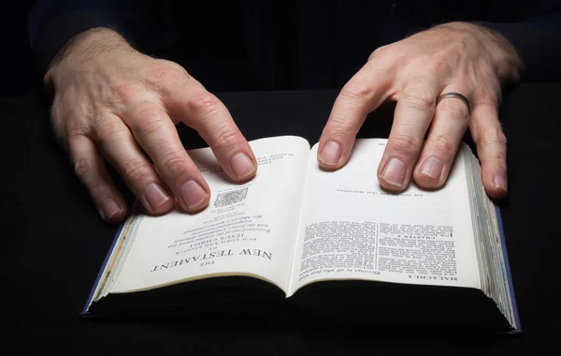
In actual size, not how it looks in the picture, is the silver ring or the open book bigger?
A: the silver ring
B: the open book
-> B: the open book
How far apart are the open book at pixel (318,244) and the silver ring at pixel (457,97) in real space, point to point?
A: 29.4 centimeters
B: 51.7 centimeters
C: 16.8 centimeters
-> C: 16.8 centimeters
Give the depth of the open book relative to the camera.
A: 42.1 centimeters
B: 24.1 centimeters
C: 73.6 centimeters
-> A: 42.1 centimeters
